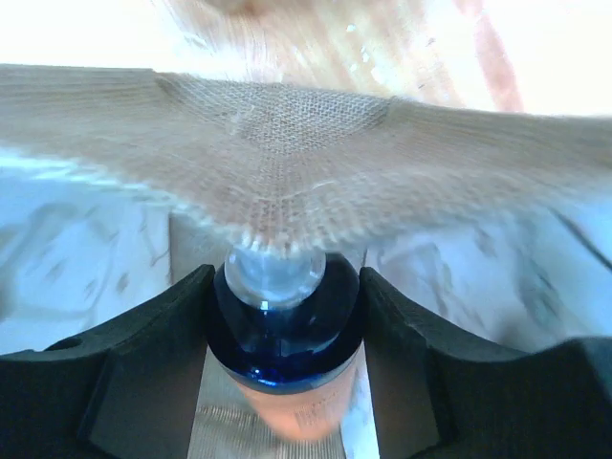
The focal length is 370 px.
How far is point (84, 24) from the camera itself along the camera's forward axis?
0.582ft

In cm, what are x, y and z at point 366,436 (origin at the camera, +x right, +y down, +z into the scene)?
(3.8, 12.5, 22.1)

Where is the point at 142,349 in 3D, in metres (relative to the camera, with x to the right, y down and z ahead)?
(-0.033, 0.025, 0.077)

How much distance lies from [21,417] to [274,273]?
0.224 ft

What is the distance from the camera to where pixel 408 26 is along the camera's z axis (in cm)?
17.9

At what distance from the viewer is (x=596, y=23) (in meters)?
0.179

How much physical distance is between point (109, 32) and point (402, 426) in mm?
205

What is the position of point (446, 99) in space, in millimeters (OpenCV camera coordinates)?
(74, -66, 191)

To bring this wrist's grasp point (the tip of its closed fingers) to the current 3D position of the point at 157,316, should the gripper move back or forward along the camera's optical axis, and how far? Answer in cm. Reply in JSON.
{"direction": "back", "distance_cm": 5.7}

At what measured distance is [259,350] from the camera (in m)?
0.111

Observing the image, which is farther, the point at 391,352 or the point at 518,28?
the point at 518,28

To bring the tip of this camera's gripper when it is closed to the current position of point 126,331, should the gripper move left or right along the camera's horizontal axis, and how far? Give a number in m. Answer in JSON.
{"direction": "left", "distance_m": 0.033}

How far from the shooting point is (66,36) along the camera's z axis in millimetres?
179

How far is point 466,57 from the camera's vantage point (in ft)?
0.604

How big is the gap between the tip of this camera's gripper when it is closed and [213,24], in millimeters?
126

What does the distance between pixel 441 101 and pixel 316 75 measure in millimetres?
66

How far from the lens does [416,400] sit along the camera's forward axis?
0.231 feet

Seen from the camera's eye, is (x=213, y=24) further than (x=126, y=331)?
Yes

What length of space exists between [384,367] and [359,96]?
139mm

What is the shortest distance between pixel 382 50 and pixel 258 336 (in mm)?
149

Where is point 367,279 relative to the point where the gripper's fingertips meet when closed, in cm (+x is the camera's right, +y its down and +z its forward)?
(2.8, -0.2, -2.3)

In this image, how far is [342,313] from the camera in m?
0.116

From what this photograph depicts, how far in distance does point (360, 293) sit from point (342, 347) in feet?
0.071

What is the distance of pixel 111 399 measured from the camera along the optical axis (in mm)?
64

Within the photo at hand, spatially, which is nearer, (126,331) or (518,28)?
(126,331)
